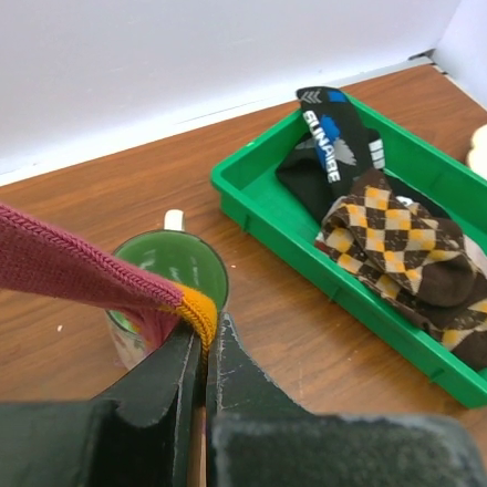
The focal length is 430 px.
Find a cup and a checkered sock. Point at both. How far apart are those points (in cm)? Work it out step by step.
Cup: pixel (173, 254), depth ≈ 37.3 cm
Checkered sock: pixel (418, 255), depth ≈ 44.6 cm
Difference across the image ≈ 24.5 cm
Depth difference = 44.6 - 37.3 = 7.3 cm
Total distance = √(difference across the image² + depth difference²) = √(24.5² + 7.3²) = 25.6 cm
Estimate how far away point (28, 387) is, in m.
0.39
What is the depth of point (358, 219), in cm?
43.9
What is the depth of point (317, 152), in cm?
52.8
